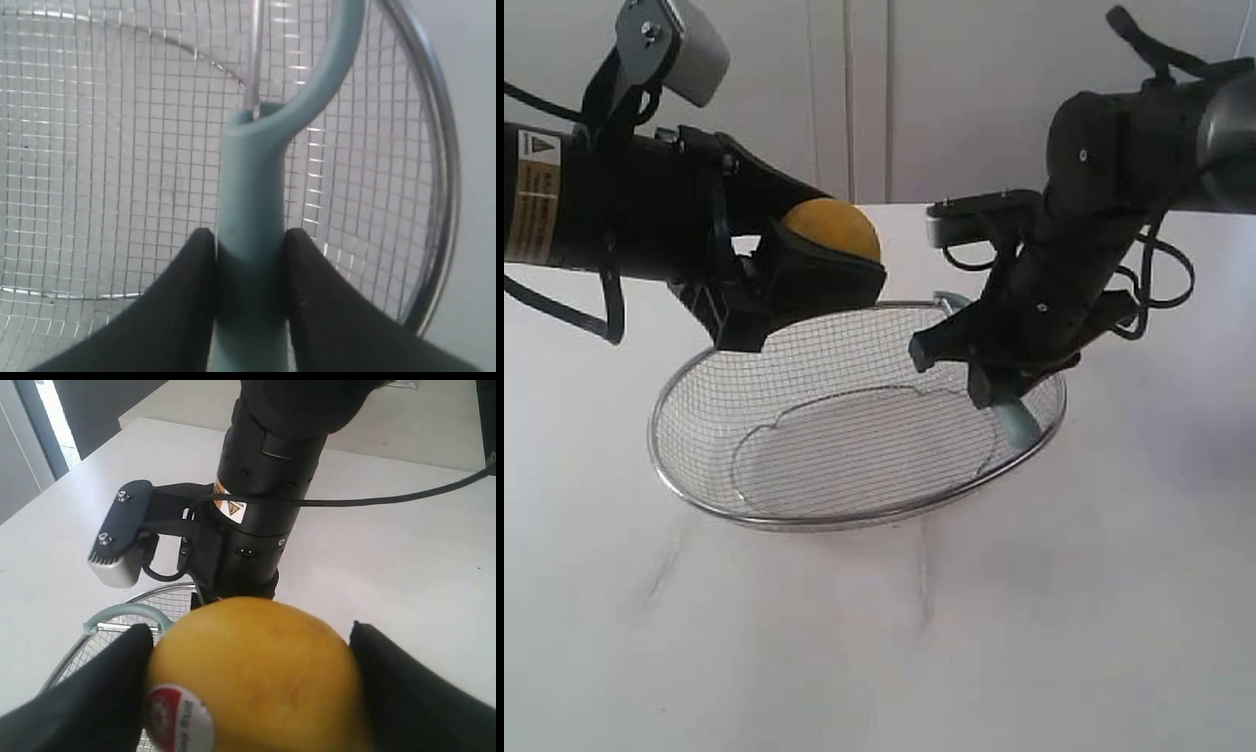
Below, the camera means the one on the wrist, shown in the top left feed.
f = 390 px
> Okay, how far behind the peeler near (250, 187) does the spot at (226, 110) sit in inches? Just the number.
3.1
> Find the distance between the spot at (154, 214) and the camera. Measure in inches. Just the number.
7.4
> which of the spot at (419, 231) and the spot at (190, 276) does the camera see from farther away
spot at (419, 231)
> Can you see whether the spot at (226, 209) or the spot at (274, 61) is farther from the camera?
spot at (274, 61)
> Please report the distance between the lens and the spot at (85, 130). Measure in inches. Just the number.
7.2
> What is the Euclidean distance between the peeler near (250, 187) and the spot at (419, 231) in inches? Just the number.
4.4
